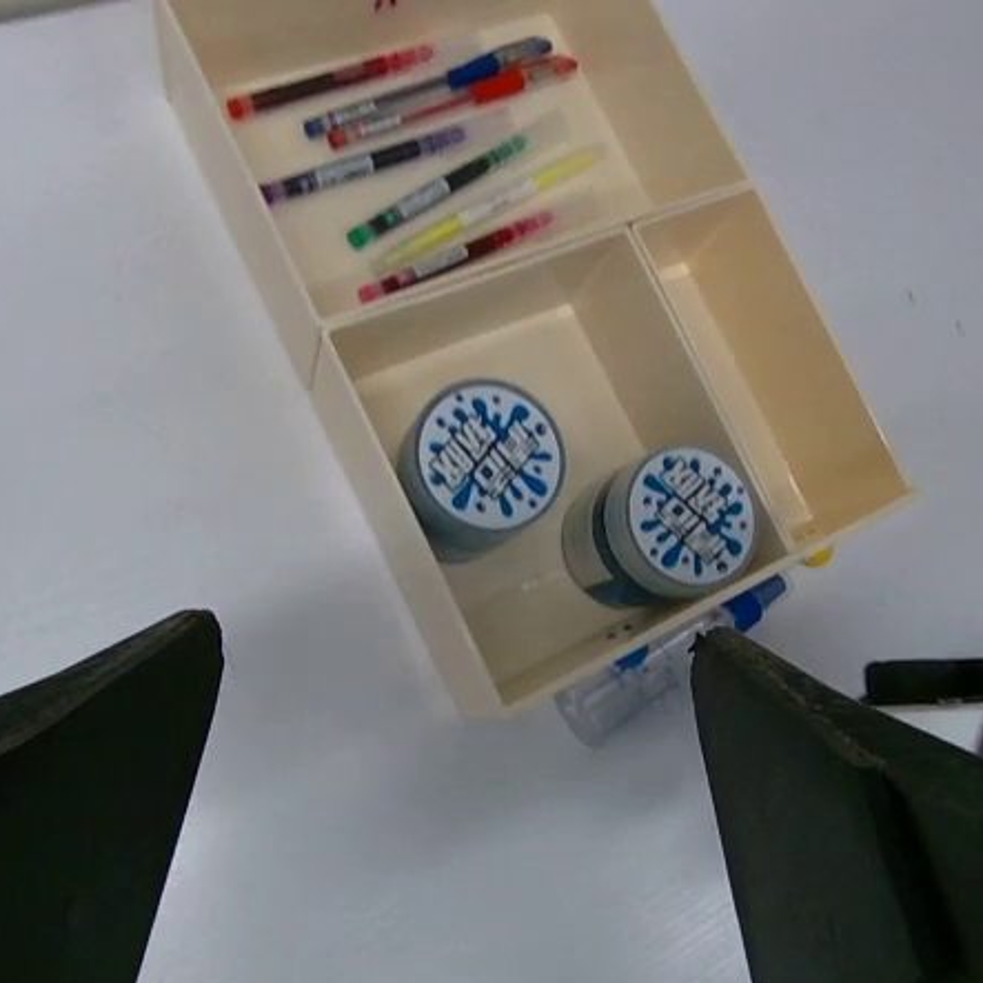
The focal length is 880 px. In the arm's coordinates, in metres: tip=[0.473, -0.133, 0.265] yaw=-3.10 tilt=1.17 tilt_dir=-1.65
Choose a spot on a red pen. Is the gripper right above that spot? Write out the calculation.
Red pen: at (546, 67)
Going straight down, the gripper lands at: (325, 726)
Error right in the image ≈ 0.098 m
Error up in the image ≈ 0.350 m
Image right, in the arm's axes = (cos(yaw), sin(yaw)) = (cos(-3.10), sin(-3.10)) = (-0.999, -0.042)
Image up, in the arm's axes = (-sin(yaw), cos(yaw)) = (0.042, -0.999)
Move = error right × image right + error up × image up = 0.098 × (-0.999, -0.042) + 0.350 × (0.042, -0.999) = (-0.083, -0.354) m
Goal = tip + move = (0.473, -0.133) + (-0.083, -0.354) = (0.390, -0.487) m
Distance to move = √((-0.083)² + (-0.354)²) = 0.364 m
Lined up (within 0.02 m)? 0.364 ≥ 0.02, so no
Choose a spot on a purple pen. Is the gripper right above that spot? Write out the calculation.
Purple pen: at (340, 171)
Going straight down, the gripper lands at: (325, 726)
Error right in the image ≈ -0.009 m
Error up in the image ≈ 0.263 m
Image right, in the arm's axes = (cos(yaw), sin(yaw)) = (cos(-3.10), sin(-3.10)) = (-0.999, -0.042)
Image up, in the arm's axes = (-sin(yaw), cos(yaw)) = (0.042, -0.999)
Move = error right × image right + error up × image up = -0.009 × (-0.999, -0.042) + 0.263 × (0.042, -0.999) = (0.020, -0.262) m
Goal = tip + move = (0.473, -0.133) + (0.020, -0.262) = (0.493, -0.395) m
Distance to move = √(0.020² + (-0.262)²) = 0.263 m
Lined up (within 0.02 m)? 0.263 ≥ 0.02, so no
